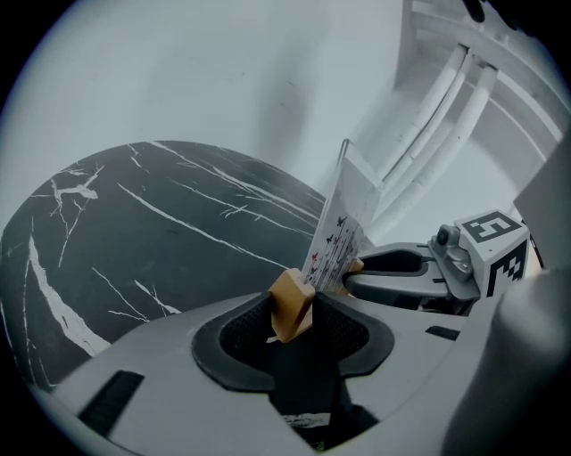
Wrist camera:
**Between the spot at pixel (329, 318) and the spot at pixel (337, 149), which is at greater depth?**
The spot at pixel (337, 149).

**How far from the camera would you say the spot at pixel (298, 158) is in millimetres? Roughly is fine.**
Approximately 581 mm.

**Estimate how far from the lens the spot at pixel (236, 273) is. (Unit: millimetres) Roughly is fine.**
Approximately 133 mm.

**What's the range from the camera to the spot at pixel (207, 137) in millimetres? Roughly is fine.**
Approximately 317 mm.

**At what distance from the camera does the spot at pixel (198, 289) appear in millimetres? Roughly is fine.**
Approximately 102 mm.

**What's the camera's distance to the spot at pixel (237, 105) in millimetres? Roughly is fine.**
Approximately 295 mm.

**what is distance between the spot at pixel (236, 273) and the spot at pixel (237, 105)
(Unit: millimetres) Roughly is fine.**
Approximately 440 mm.

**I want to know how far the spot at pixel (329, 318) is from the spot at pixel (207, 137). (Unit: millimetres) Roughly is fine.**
Approximately 480 mm.

